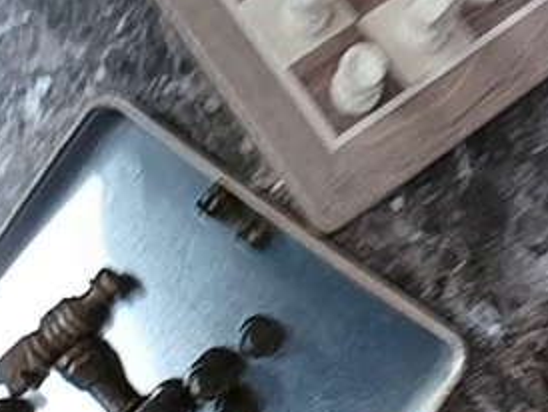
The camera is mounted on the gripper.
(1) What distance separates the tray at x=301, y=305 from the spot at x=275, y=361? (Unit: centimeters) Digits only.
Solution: 2.3
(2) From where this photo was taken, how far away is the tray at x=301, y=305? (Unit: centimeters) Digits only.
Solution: 25.1
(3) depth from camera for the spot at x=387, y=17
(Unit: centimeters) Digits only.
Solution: 23.3
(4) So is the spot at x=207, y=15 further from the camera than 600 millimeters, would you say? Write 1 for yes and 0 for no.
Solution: 0
